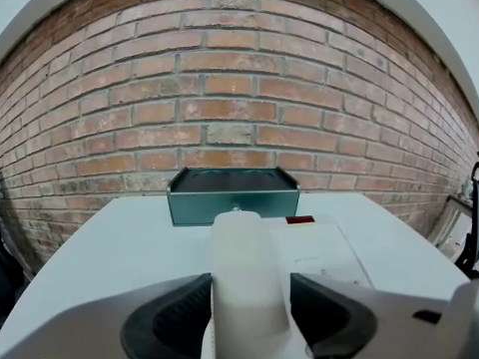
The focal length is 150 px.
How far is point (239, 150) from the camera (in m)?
0.366
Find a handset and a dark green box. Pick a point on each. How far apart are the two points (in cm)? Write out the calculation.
Handset: at (245, 255), depth: about 11.3 cm
Dark green box: at (232, 195), depth: about 25.8 cm
Difference across the image: about 6.0 cm
Depth difference = 25.8 - 11.3 = 14.5 cm
Distance = sqrt(difference across the image^2 + depth difference^2) = sqrt(6.0^2 + 14.5^2) = 15.7 cm
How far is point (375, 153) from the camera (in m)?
0.419
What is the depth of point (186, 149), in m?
0.344
